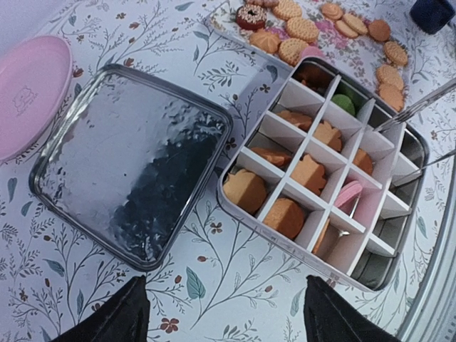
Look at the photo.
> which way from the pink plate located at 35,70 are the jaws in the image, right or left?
Right
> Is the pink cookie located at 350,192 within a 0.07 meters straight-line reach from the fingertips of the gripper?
No
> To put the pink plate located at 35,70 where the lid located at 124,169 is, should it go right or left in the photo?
Right
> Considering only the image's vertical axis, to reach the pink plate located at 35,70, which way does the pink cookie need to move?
Up
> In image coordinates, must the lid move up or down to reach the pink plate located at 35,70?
Up
